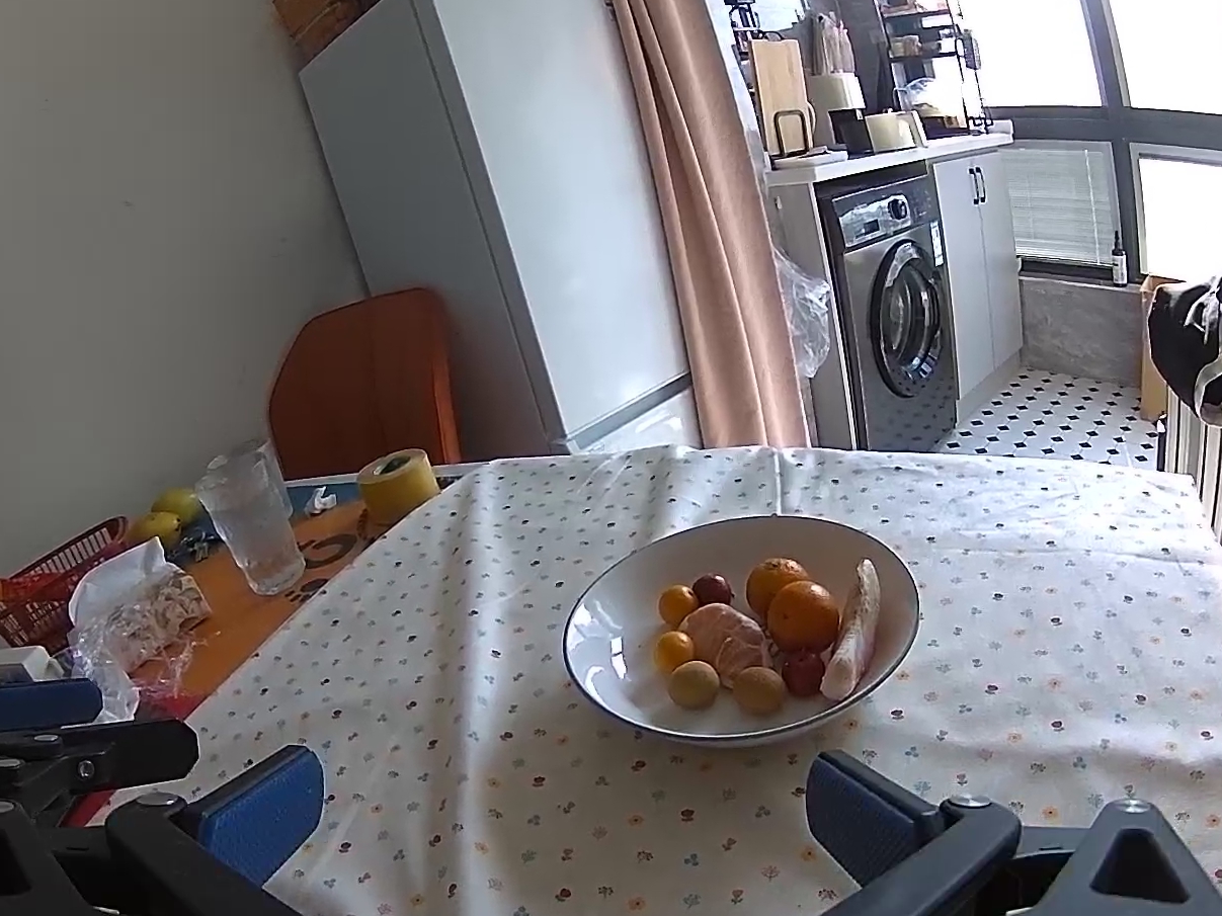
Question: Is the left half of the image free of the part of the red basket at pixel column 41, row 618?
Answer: no

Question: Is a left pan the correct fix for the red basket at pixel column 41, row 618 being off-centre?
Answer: yes

